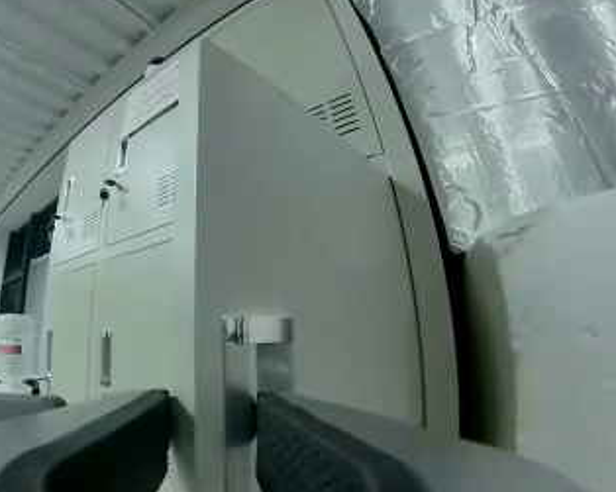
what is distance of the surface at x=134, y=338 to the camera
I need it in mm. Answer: roughly 428 millimetres
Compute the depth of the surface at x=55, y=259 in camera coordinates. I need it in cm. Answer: roughly 62 centimetres
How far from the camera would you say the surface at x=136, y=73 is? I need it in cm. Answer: roughly 142 centimetres
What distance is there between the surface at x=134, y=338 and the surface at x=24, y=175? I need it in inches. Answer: roughly 126 inches
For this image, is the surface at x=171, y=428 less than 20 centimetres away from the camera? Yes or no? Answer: yes
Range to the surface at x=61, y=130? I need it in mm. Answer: roughly 1797 millimetres
